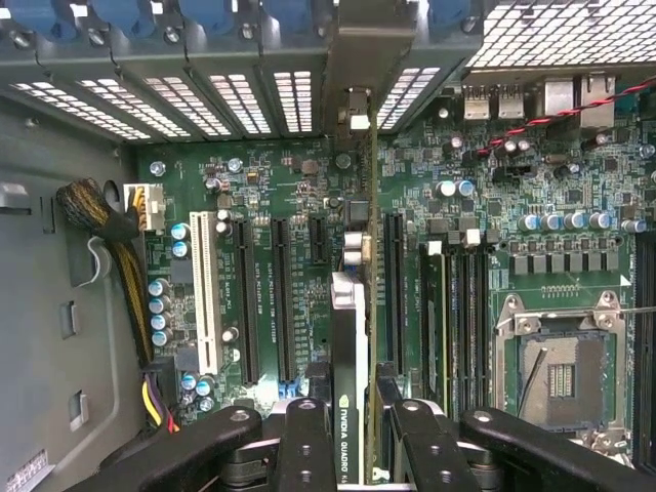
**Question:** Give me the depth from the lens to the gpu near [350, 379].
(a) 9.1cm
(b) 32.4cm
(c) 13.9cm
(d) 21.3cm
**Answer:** c

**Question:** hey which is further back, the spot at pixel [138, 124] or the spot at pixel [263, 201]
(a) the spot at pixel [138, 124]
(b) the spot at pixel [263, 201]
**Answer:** b

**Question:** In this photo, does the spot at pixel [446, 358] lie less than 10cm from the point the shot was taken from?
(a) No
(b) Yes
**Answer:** a

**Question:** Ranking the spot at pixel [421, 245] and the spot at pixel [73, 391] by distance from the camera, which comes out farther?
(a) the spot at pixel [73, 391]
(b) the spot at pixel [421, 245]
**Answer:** b

